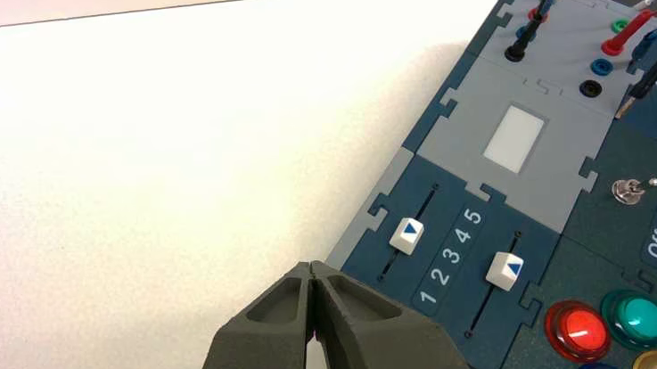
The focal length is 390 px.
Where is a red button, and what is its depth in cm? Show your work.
Location: (577, 327)
Opposite edges: (550, 344), (602, 318)
Size in pixels = √((602 − 550)² + (344 − 318)²) = 58 px
True size ≈ 2.9 cm
Distance from the camera = focal length × true size / size in pixels = 390 × 2.9 / 58 = 19.5 cm
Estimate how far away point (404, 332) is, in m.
0.083
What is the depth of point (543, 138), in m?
0.254
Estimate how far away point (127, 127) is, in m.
0.361
